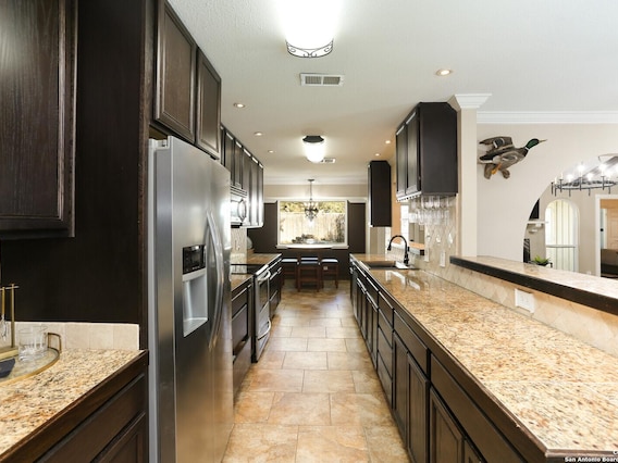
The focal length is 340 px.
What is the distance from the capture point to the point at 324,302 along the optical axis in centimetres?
631

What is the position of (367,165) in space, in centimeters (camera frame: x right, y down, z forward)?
(108, -122, 631)

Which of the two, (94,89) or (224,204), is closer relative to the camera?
(94,89)

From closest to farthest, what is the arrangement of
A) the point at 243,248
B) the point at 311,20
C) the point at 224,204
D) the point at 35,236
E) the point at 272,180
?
the point at 35,236 < the point at 311,20 < the point at 224,204 < the point at 243,248 < the point at 272,180

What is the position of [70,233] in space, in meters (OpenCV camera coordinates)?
(-0.96, 0.01, 1.39)

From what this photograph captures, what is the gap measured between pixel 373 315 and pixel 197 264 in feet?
6.70

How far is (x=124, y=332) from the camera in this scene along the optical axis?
1.41 metres

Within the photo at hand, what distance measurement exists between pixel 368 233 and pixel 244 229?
10.7ft

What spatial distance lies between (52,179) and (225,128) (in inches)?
100

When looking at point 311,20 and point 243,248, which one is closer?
point 311,20

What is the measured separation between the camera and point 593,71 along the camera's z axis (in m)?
2.32

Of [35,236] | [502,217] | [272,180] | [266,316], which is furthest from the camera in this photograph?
[272,180]

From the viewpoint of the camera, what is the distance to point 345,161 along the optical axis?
5871 mm

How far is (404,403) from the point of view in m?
2.05

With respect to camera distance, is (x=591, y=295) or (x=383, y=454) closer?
(x=591, y=295)

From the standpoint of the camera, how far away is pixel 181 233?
1463mm

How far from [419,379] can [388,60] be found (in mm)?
1890

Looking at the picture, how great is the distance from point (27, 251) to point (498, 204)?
3.54m

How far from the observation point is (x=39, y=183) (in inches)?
48.2

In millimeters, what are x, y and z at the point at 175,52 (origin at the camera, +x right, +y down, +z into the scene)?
(-657, -883, 1689)

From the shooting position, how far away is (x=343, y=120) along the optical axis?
3.44m

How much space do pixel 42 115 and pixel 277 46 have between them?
1290 millimetres

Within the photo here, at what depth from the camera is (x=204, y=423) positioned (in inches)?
67.6
